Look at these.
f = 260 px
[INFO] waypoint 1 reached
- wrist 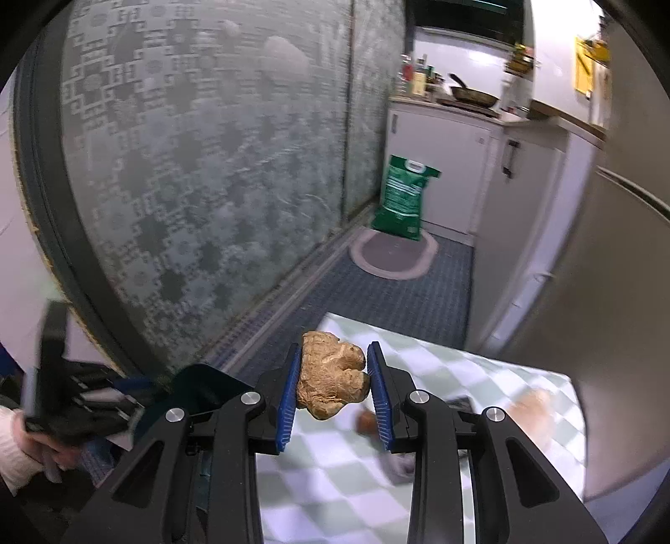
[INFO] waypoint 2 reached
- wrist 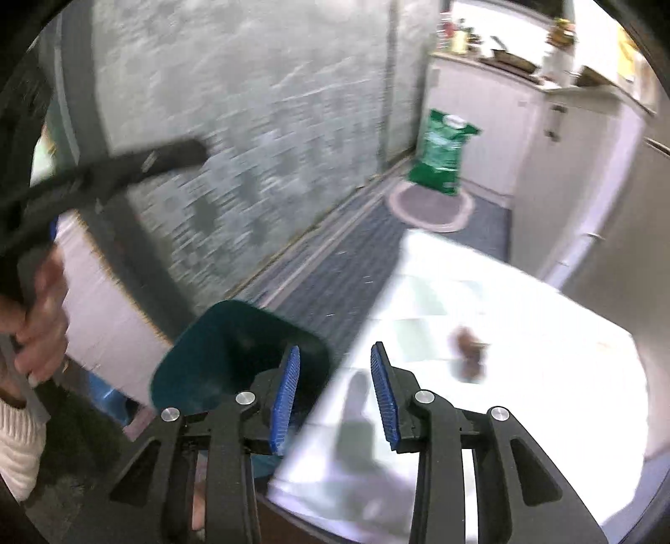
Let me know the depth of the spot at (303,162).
576 mm
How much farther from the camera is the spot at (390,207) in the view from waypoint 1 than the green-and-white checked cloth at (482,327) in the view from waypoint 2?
1127 mm
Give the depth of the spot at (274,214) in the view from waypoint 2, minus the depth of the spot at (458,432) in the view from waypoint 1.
516 mm
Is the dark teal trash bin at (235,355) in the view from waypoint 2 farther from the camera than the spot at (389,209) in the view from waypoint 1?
no
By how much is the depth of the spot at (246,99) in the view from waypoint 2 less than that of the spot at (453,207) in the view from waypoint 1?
896 mm
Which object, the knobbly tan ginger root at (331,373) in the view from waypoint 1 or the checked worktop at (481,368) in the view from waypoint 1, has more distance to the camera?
the checked worktop
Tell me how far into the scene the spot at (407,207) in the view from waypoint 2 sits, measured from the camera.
1073 mm
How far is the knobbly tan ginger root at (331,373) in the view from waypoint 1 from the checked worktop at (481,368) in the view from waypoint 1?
189 mm
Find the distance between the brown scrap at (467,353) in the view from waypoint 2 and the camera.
149 mm
